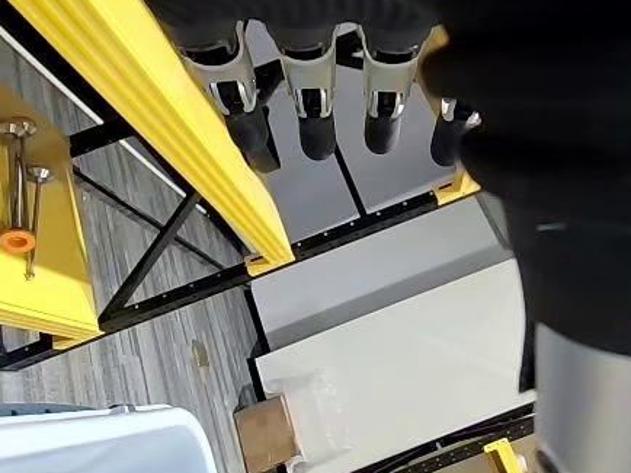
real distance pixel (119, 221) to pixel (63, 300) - 66.6 centimeters
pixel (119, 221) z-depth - 133.1 centimeters
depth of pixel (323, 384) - 170.2 centimeters
